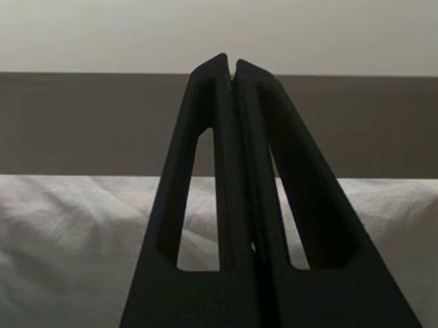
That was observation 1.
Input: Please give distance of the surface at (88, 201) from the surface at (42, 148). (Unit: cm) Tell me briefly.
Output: Somewhere around 29.6 centimetres.
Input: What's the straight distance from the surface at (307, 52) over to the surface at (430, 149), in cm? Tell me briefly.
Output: approx 10.9 centimetres
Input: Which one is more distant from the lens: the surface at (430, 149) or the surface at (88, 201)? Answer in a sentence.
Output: The surface at (88, 201) is further away.
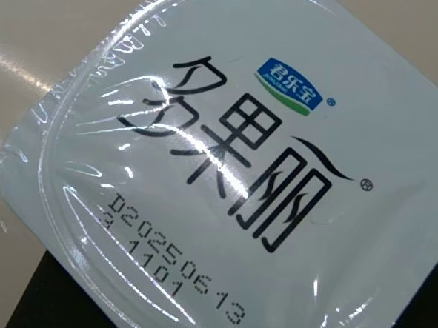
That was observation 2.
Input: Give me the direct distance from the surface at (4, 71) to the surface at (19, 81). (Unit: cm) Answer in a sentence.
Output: I'd say 0.8 centimetres.
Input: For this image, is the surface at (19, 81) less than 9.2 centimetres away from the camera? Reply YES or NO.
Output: NO
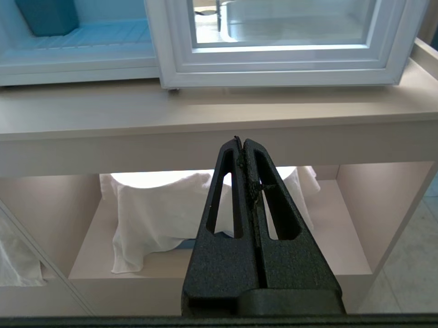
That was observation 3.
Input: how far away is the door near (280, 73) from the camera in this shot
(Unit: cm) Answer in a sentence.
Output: The camera is 45.5 centimetres from the door near (280, 73).
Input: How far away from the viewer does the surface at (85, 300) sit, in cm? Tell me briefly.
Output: Looks like 89.7 centimetres.
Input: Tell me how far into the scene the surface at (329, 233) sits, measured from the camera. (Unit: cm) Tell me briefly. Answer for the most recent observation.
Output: Maybe 85.9 centimetres.
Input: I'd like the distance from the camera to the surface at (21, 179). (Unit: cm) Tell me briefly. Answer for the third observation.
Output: Maybe 65.0 centimetres.
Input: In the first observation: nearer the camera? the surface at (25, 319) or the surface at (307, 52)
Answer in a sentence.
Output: The surface at (307, 52) is in front.
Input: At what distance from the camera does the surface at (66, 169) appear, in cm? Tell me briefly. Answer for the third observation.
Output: Approximately 51.7 centimetres.
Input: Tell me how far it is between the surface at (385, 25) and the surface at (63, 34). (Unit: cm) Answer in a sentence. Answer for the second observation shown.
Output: I'd say 11.7 centimetres.
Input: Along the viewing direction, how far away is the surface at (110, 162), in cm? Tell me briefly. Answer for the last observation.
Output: 50.4 centimetres from the camera.
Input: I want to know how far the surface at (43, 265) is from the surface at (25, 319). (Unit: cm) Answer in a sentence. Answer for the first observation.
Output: My estimate is 7.8 centimetres.
